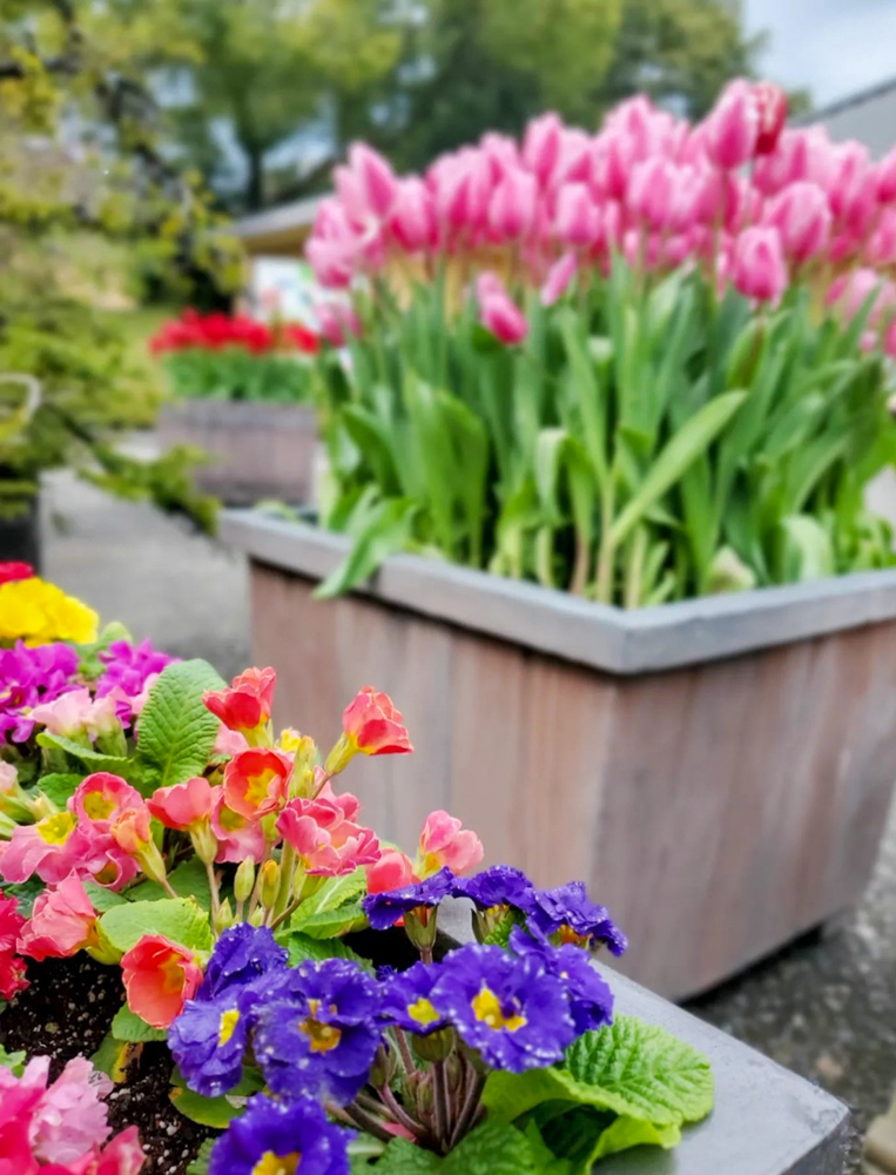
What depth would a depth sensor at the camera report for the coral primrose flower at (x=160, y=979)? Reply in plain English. Depth: 25.4 inches.
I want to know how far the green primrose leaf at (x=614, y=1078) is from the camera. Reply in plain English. Around 25.2 inches.
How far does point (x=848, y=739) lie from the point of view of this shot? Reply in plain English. 37.1 inches or so.
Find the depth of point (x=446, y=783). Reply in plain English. Around 36.1 inches.
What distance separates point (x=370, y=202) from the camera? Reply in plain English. It's 37.0 inches away.
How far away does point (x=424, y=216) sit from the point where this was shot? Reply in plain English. Point (x=424, y=216) sits about 37.2 inches away.
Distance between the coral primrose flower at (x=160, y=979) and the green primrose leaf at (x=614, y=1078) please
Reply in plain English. 7.8 inches or so.
